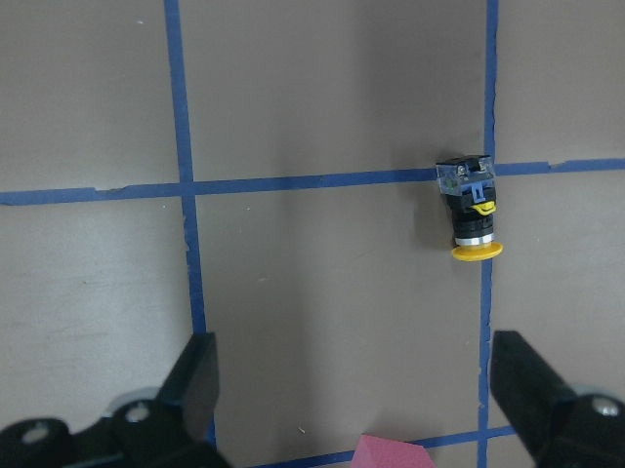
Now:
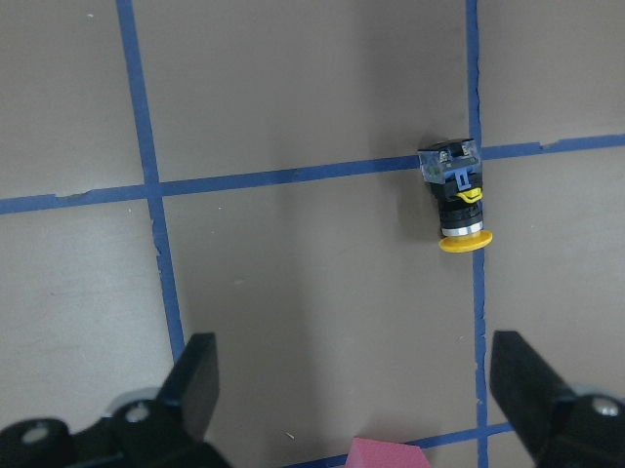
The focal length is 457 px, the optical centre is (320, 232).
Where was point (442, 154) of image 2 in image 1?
[460, 168]
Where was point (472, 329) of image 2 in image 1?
[477, 335]
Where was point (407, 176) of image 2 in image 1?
[425, 188]
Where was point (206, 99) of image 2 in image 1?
[242, 106]
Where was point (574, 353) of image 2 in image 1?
[572, 363]
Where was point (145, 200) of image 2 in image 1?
[178, 197]
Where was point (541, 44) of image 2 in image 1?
[554, 71]
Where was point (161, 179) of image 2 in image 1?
[195, 179]
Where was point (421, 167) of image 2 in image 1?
[438, 179]
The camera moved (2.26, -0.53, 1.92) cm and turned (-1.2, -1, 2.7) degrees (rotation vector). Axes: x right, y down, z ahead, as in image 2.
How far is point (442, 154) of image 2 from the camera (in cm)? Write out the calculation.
Match in image 1: (460, 168)
Lens distortion: small
Corrected for the turn = (460, 168) rotated by (1.2, 1, -2.7) degrees = (466, 151)
Shift in x = 466 - 442 = 24 px
Pixels from centre = 466 - 320 = 146 px
Depth = (focal length × move right - pixels from centre × move ahead) / shift = (457 × 2.26 - 146 × 1.92) / 24 = (1032.82 - 280.32) / 24 = 752.5 / 24 = 31.4 cm
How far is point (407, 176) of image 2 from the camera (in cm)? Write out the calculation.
Match in image 1: (425, 188)
Lens distortion: small
Corrected for the turn = (425, 188) rotated by (1.2, 1, -2.7) degrees = (431, 173)
Shift in x = 431 - 407 = 24 px
Pixels from centre = 431 - 320 = 111 px
Depth = (focal length × move right - pixels from centre × move ahead) / shift = (457 × 2.26 - 111 × 1.92) / 24 = (1032.82 - 213.12) / 24 = 819.7 / 24 = 34.2 cm
